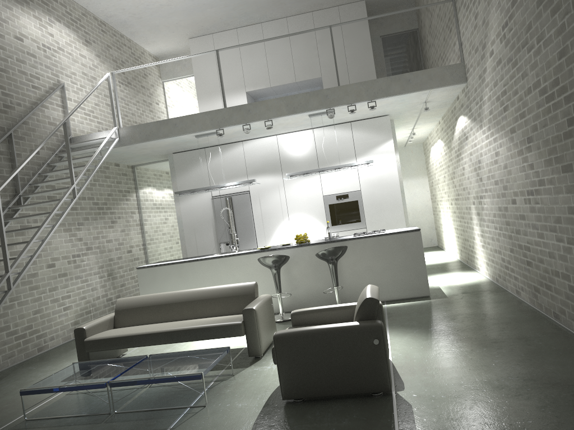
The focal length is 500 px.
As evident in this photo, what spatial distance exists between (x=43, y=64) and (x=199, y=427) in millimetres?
6876

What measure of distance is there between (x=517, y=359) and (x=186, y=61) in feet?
36.2

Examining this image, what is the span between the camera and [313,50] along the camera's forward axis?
37.2ft

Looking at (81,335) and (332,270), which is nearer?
(81,335)

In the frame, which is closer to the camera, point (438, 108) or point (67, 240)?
point (67, 240)

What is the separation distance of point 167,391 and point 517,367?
2.96 m

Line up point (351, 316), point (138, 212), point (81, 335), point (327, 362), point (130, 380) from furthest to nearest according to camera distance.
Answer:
point (138, 212) > point (81, 335) > point (351, 316) > point (130, 380) > point (327, 362)

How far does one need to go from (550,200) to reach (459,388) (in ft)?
6.80

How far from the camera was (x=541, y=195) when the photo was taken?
480 centimetres

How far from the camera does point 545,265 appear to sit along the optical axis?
500 centimetres

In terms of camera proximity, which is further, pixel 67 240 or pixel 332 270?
pixel 67 240

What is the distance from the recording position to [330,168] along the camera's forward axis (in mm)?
7927

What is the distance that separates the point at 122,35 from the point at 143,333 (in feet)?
26.4

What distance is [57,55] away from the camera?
8492 mm

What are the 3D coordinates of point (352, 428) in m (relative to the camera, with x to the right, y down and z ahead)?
(0.42, 1.36, 3.17)

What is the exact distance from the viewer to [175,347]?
6.19 metres

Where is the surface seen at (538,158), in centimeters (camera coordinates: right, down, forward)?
(239, -54, 473)

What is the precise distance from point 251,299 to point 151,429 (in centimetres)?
226

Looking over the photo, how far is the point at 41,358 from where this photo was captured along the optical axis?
6767mm

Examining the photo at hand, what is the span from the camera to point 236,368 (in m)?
4.89

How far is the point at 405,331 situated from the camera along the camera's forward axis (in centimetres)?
538

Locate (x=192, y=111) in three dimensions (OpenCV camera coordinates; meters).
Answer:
(-2.43, -2.67, 12.78)

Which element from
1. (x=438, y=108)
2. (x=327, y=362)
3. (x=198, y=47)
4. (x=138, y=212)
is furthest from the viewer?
(x=198, y=47)
